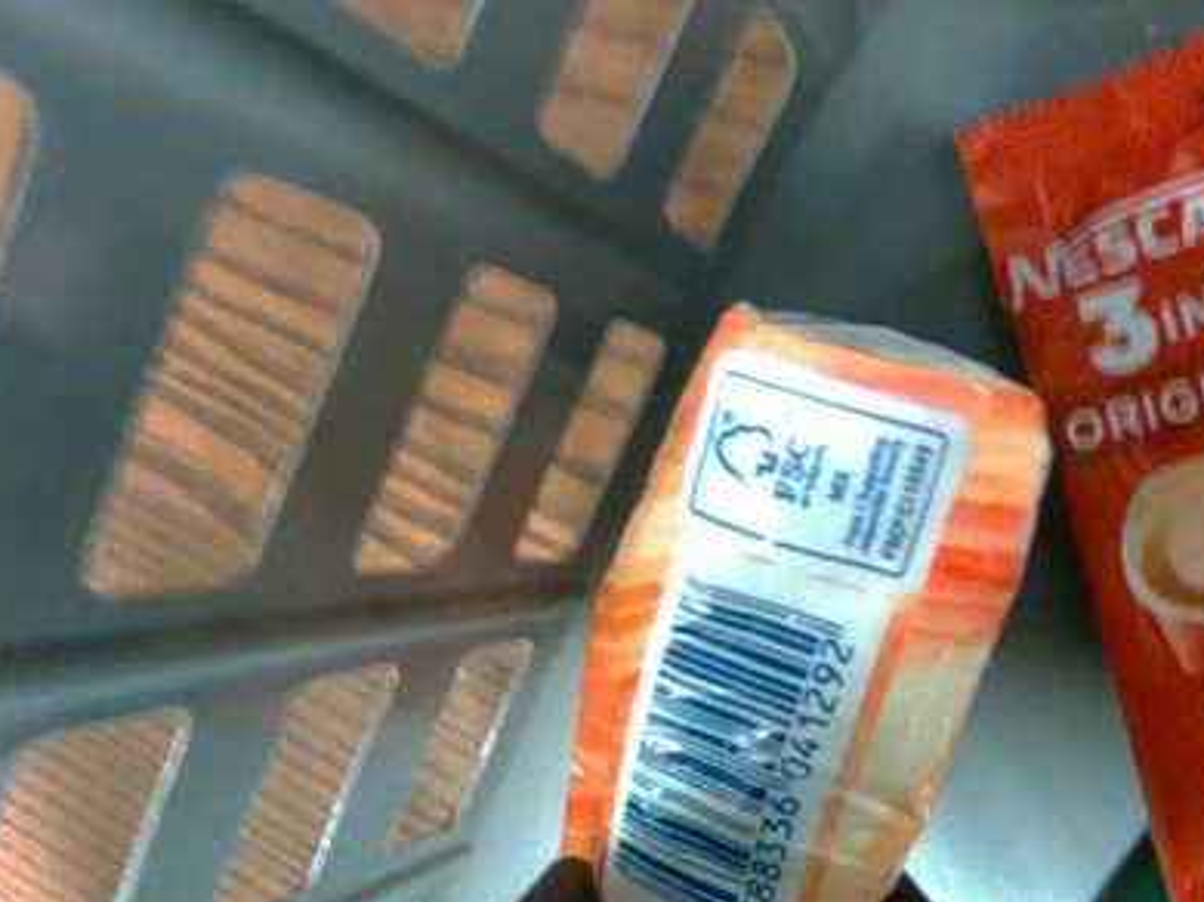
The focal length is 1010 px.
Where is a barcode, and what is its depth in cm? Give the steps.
Pixel: (739, 662)
Edge pixels: (640, 737), (784, 774)
Apparent size = √((784 - 640)² + (774 - 737)²) = 149 px
Real size ≈ 1.2 cm
Depth = focal length × real size / apparent size = 1010 × 1.2 / 149 = 8.1 cm
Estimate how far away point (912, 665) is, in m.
0.074
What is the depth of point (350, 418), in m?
0.070
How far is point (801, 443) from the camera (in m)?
0.073
